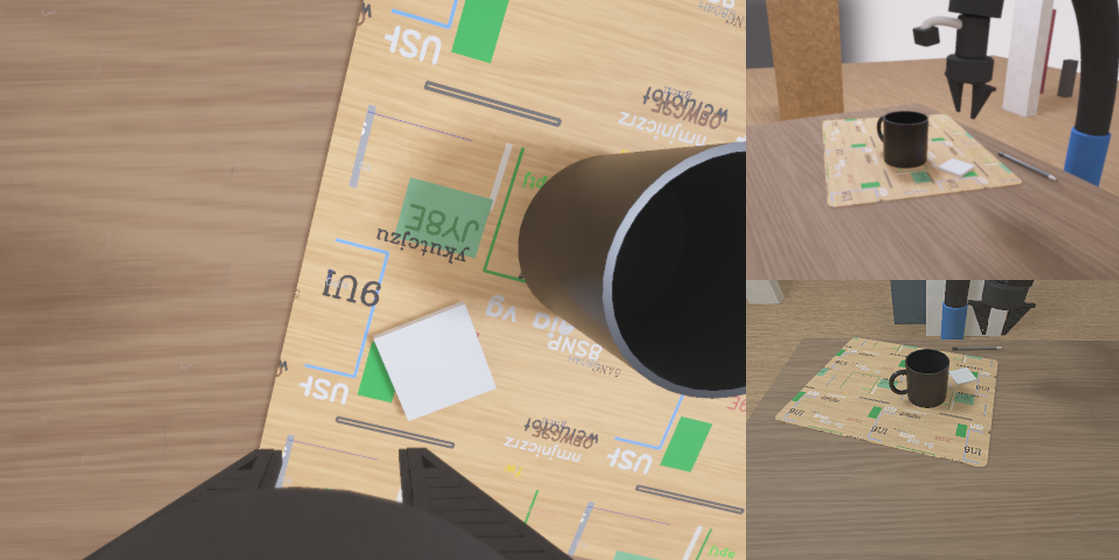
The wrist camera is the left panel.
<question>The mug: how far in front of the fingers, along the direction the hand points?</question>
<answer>roughly 12.2 centimeters</answer>
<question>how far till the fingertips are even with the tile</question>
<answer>roughly 11.8 centimeters</answer>
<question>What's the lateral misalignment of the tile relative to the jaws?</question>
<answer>4.1 centimeters to the right</answer>
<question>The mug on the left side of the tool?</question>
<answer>no</answer>
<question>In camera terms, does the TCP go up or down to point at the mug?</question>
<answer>up</answer>
